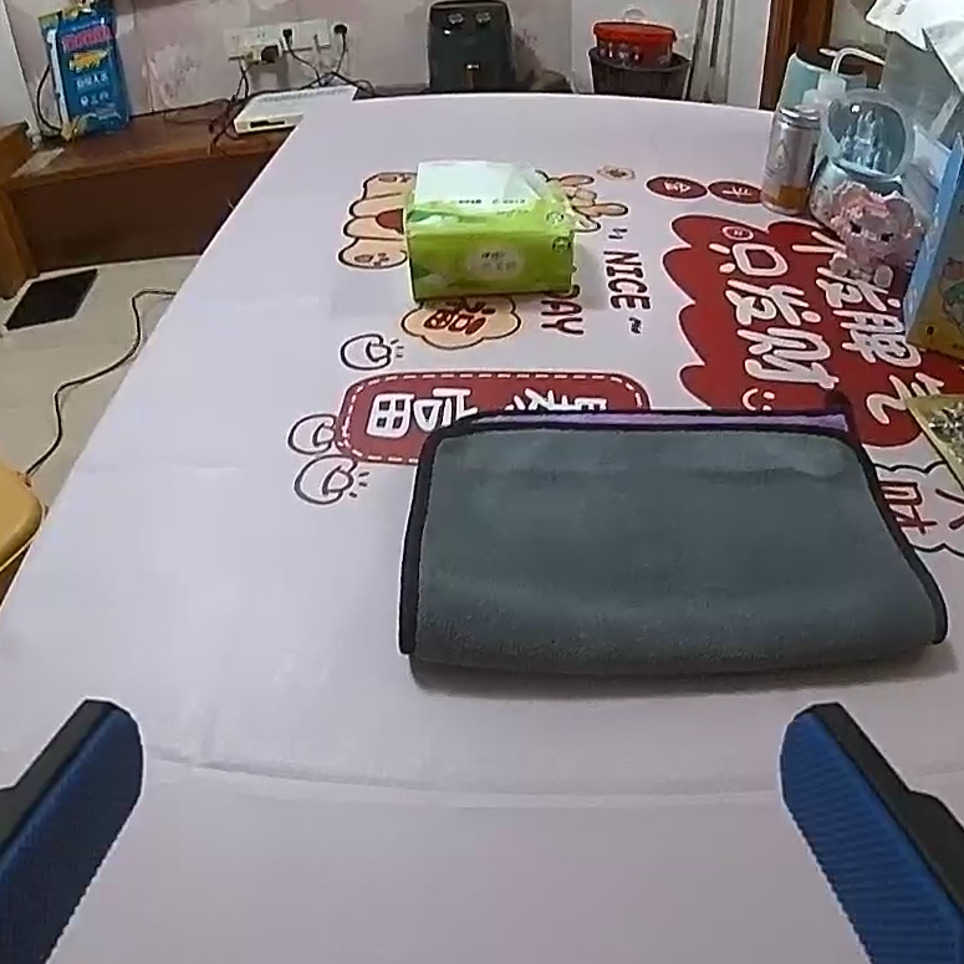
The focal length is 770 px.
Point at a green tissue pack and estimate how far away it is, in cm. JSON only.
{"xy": [488, 245], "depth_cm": 58.0}
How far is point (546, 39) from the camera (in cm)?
193.7
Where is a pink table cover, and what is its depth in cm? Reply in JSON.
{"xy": [458, 894], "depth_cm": 30.8}
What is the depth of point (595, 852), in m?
0.317
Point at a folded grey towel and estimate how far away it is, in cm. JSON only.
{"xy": [663, 547], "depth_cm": 41.7}
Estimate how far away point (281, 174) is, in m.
0.827
